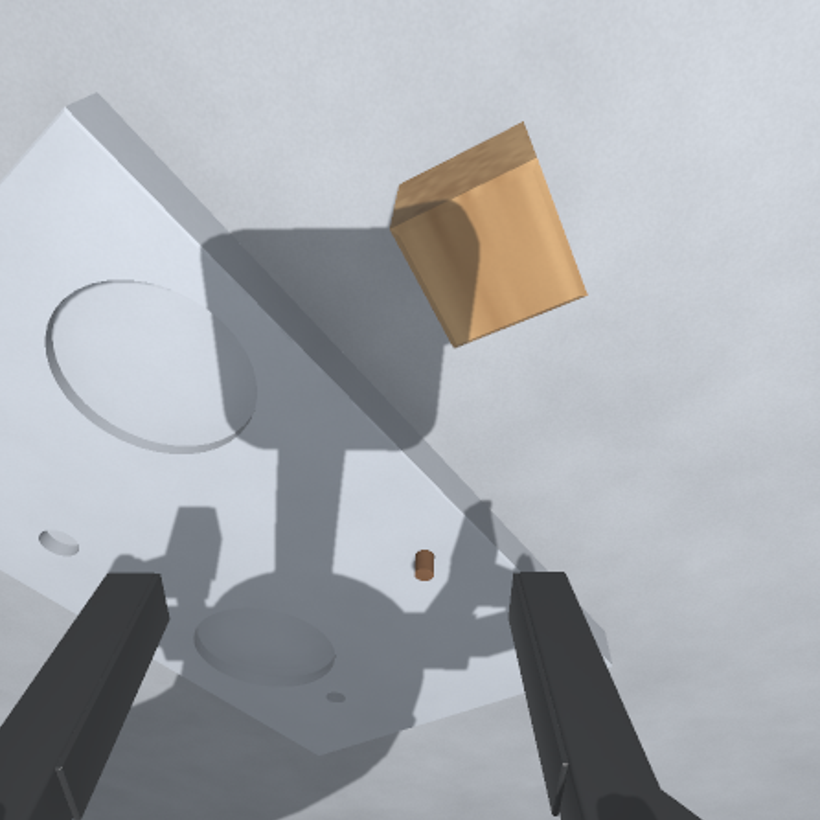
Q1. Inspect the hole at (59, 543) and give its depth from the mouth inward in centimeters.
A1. 0.4 cm

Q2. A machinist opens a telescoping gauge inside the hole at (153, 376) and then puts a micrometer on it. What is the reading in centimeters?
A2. 4.8 cm

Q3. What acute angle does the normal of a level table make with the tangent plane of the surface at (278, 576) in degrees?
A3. 90°

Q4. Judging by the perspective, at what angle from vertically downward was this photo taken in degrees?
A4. 38°

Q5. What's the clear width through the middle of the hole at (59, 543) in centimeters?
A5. 1.2 cm

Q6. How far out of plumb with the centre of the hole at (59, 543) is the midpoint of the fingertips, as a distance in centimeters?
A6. 10.2 cm

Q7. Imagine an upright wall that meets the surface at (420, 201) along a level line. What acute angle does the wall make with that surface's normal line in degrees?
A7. 90°

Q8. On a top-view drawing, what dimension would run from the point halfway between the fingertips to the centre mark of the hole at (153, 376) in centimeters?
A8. 5.1 cm

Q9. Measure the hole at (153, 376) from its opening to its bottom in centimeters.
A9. 0.3 cm

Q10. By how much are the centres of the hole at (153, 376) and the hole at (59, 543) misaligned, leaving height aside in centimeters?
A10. 7.5 cm

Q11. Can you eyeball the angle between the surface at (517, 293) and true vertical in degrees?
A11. 90°

